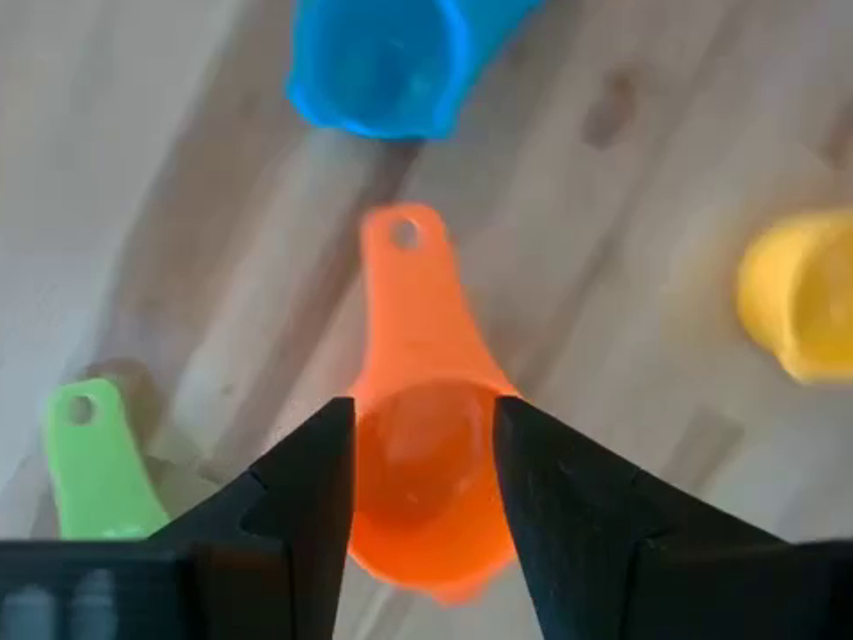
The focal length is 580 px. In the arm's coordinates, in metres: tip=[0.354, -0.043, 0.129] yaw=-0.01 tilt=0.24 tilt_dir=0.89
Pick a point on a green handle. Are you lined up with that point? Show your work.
Green handle: at (109, 505)
Where the gripper would land: (370, 340)
Gap right in the image ≈ -0.096 m
Gap up in the image ≈ -0.065 m
Image right, in the arm's axes = (cos(yaw), sin(yaw)) = (cos(-0.01), sin(-0.01)) = (1.000, -0.010)
Image up, in the arm's axes = (-sin(yaw), cos(yaw)) = (0.010, 1.000)
Move = gap right × image right + gap up × image up = -0.096 × (1.000, -0.010) + (-0.065) × (0.010, 1.000) = (-0.097, -0.064) m
Target = tip + move = (0.354, -0.043) + (-0.097, -0.064) = (0.257, -0.107) m
Distance to move = √((-0.097)² + (-0.064)²) = 0.116 m
Lined up (within 0.02 m)? 0.116 ≥ 0.02, so no
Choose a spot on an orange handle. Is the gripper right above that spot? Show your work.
Orange handle: at (423, 340)
Where the gripper would land: (370, 340)
Gap right in the image ≈ 0.019 m
Gap up in the image ≈ -0.001 m
Image right, in the arm's axes = (cos(yaw), sin(yaw)) = (cos(-0.01), sin(-0.01)) = (1.000, -0.010)
Image up, in the arm's axes = (-sin(yaw), cos(yaw)) = (0.010, 1.000)
Move = gap right × image right + gap up × image up = 0.019 × (1.000, -0.010) + (-0.001) × (0.010, 1.000) = (0.019, -0.001) m
Target = tip + move = (0.354, -0.043) + (0.019, -0.001) = (0.373, -0.044) m
Distance to move = √(0.019² + (-0.001)²) = 0.019 m
Lined up (within 0.02 m)? 0.019 < 0.02, so yes
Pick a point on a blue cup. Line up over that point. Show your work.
Blue cup: at (393, 56)
Where the gripper would land: (370, 340)
Gap right in the image ≈ 0.015 m
Gap up in the image ≈ 0.103 m
Image right, in the arm's axes = (cos(yaw), sin(yaw)) = (cos(-0.01), sin(-0.01)) = (1.000, -0.010)
Image up, in the arm's axes = (-sin(yaw), cos(yaw)) = (0.010, 1.000)
Move = gap right × image right + gap up × image up = 0.015 × (1.000, -0.010) + 0.103 × (0.010, 1.000) = (0.016, 0.103) m
Target = tip + move = (0.354, -0.043) + (0.016, 0.103) = (0.370, 0.060) m
Distance to move = √(0.016² + 0.103²) = 0.104 m
Lined up before the move (within 0.02 m)? 0.104 ≥ 0.02, so no
